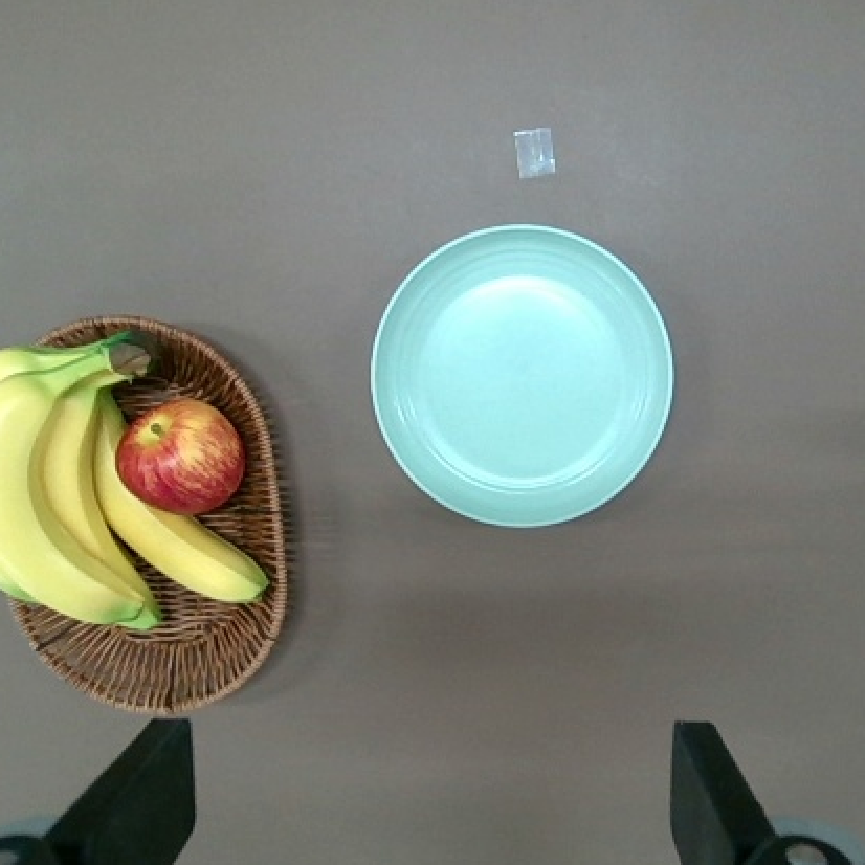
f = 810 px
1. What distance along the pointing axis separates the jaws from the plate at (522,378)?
15.4 inches ahead.
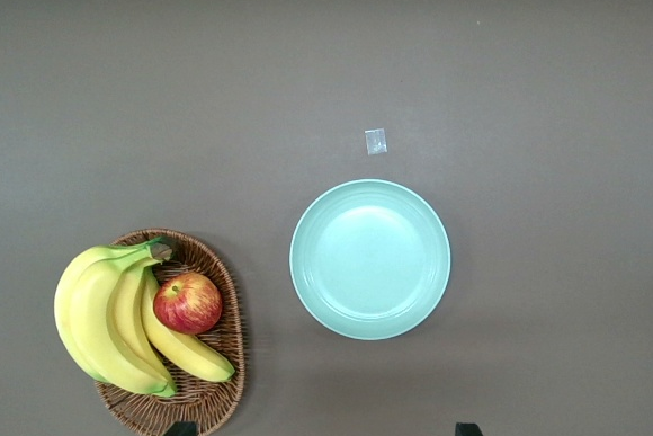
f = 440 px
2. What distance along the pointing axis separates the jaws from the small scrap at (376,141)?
15.6 inches ahead.
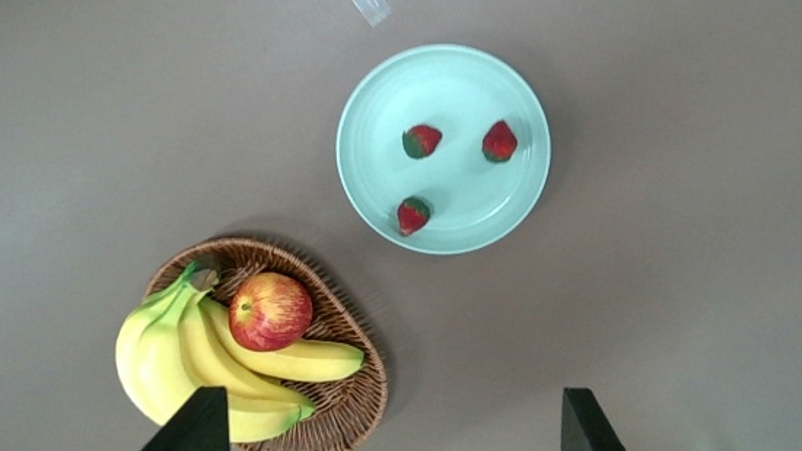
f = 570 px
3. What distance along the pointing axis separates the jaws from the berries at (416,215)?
14.5 inches ahead.
